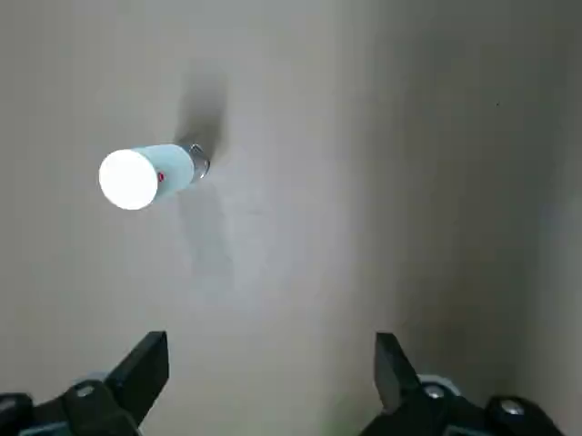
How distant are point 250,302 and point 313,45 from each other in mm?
387

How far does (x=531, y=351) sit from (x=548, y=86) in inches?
15.86

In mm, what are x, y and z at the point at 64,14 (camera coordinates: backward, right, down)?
(-471, -307, -281)

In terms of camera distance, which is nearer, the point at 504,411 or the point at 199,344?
the point at 504,411

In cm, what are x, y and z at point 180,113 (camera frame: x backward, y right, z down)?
(-49.5, -15.8, -15.5)

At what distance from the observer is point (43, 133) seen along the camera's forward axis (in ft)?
1.683

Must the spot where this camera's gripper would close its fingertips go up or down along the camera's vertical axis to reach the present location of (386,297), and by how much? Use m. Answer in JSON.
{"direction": "down", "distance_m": 0.066}

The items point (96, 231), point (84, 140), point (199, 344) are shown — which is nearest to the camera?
point (84, 140)

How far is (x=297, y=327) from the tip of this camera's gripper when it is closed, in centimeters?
43.3

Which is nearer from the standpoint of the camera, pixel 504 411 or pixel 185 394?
pixel 504 411

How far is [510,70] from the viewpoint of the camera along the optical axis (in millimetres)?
459

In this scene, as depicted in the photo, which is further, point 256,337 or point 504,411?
point 256,337

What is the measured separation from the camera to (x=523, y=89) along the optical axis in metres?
0.464

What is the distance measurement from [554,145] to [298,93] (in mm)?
358

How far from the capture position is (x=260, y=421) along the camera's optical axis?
0.623m

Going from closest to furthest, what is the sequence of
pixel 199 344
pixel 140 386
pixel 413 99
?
pixel 140 386, pixel 413 99, pixel 199 344

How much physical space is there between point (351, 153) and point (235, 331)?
1.117ft

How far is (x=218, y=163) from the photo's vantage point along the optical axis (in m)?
0.511

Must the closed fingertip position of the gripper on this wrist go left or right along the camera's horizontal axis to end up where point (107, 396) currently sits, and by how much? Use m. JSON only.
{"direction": "left", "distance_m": 0.042}

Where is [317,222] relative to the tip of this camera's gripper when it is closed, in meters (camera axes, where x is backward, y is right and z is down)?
(-0.370, 0.046, -0.051)

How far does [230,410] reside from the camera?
0.621 metres

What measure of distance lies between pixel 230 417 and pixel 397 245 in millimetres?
423

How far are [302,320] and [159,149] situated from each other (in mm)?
341

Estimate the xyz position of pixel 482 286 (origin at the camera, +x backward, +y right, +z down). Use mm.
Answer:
(-538, 291, 98)

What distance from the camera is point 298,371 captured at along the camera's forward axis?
59.3 cm

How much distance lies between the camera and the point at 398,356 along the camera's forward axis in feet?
0.383

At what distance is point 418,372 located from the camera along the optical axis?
1.908 ft
